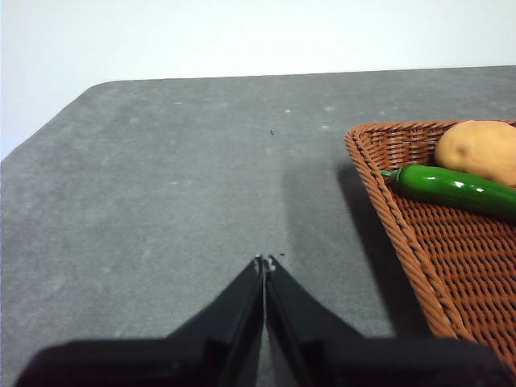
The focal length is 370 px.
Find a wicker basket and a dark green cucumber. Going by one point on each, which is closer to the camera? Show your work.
Wicker basket: at (403, 235), depth: about 23.2 cm
Dark green cucumber: at (455, 188), depth: about 31.2 cm
Compare the depths: 23.2 < 31.2
Closer to the camera: wicker basket
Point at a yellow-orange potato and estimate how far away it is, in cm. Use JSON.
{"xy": [479, 148], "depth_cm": 31.3}
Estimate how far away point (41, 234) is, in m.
0.334
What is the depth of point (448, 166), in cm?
33.2
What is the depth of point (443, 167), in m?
0.338
